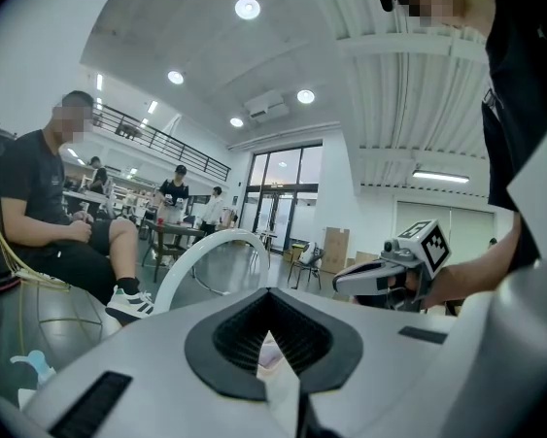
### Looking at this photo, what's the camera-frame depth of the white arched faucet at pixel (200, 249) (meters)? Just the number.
0.14

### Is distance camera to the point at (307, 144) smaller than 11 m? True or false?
True

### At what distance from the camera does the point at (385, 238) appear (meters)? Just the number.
3.57

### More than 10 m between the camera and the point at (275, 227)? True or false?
False

